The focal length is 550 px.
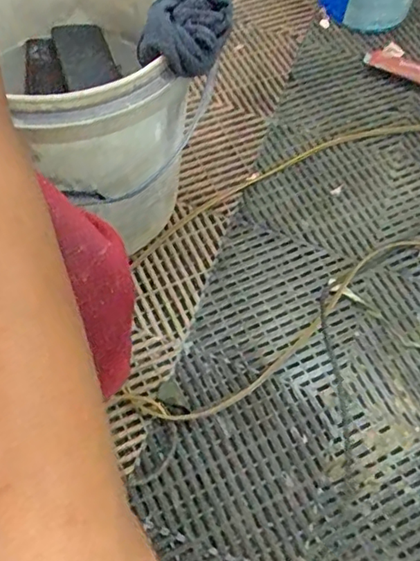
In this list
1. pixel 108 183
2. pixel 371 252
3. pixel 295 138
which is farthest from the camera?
pixel 295 138

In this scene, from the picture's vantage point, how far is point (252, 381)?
676 millimetres

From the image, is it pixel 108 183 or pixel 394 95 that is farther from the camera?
pixel 394 95

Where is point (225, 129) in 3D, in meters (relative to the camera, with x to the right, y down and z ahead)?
(0.025, -0.234, 0.846)

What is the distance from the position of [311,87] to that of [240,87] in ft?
0.380

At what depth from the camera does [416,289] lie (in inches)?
29.32

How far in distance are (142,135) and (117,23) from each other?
0.220 metres

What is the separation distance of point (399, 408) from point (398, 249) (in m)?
0.222

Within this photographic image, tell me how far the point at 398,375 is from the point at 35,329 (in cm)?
57.2

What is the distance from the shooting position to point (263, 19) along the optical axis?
945mm

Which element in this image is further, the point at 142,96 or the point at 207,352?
the point at 207,352

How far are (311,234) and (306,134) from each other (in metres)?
0.183

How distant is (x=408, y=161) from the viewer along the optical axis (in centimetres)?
82.8

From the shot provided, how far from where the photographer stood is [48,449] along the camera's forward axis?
0.197 meters

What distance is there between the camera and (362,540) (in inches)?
24.01

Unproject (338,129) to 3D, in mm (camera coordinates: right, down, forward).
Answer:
(201, -238, 863)

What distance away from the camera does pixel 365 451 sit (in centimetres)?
64.5

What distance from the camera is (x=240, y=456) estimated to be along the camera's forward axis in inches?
25.13

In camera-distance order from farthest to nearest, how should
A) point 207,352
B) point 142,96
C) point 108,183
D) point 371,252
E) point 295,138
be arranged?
point 295,138 → point 371,252 → point 207,352 → point 108,183 → point 142,96

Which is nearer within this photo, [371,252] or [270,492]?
[270,492]

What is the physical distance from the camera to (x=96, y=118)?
0.451 metres

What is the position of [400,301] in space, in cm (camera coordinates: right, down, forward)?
(25.1, 2.7, 73.8)

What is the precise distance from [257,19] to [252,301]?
53.6cm
